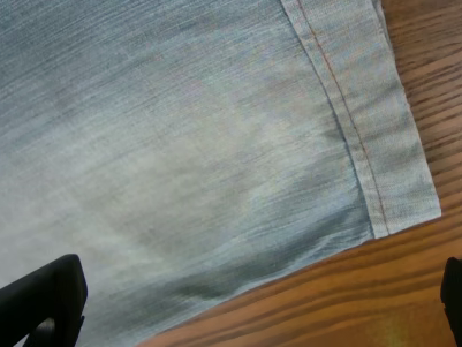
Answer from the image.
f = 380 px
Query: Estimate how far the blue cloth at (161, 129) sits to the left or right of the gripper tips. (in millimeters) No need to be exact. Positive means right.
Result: -53
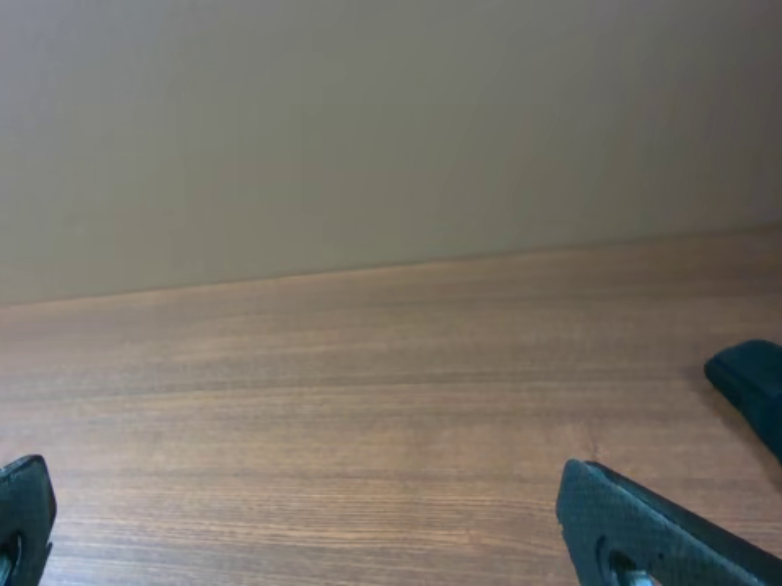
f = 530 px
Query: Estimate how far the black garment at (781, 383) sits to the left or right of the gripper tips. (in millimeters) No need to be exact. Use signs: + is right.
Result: 271
